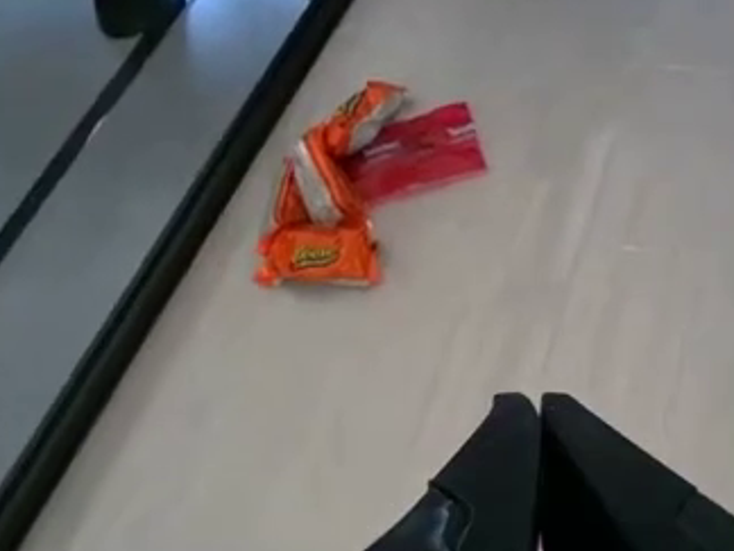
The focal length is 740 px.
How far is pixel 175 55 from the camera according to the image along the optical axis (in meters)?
2.15

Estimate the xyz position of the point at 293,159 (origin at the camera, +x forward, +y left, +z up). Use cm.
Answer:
(46.2, 4.4, 7.1)

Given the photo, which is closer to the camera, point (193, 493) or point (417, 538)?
point (417, 538)

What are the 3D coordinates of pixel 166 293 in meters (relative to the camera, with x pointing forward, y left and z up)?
(0.475, 0.124, -0.012)

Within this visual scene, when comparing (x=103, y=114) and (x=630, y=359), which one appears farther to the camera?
(x=103, y=114)

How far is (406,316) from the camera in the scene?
42.1 centimetres

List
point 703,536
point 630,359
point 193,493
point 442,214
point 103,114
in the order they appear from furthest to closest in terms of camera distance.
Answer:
point 103,114 > point 442,214 > point 193,493 > point 630,359 > point 703,536

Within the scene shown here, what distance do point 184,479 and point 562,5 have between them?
1.330 ft

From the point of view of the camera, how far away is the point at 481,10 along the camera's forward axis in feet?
1.79

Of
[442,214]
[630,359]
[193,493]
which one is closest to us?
[630,359]

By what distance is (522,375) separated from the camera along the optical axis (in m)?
0.38

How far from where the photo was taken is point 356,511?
36.8cm

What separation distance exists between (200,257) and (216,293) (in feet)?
0.11

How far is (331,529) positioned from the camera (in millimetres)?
367

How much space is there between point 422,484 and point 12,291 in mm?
1645

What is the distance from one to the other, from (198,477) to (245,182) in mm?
204

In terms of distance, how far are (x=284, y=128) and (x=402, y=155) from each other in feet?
0.34

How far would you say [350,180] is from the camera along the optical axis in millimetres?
475

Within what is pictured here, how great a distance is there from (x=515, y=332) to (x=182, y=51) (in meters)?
1.96

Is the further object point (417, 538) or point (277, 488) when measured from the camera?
point (277, 488)

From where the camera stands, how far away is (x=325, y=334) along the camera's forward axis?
16.93 inches

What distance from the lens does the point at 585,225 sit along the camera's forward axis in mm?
419

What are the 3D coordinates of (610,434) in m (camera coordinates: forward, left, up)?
(0.086, -0.030, -0.019)
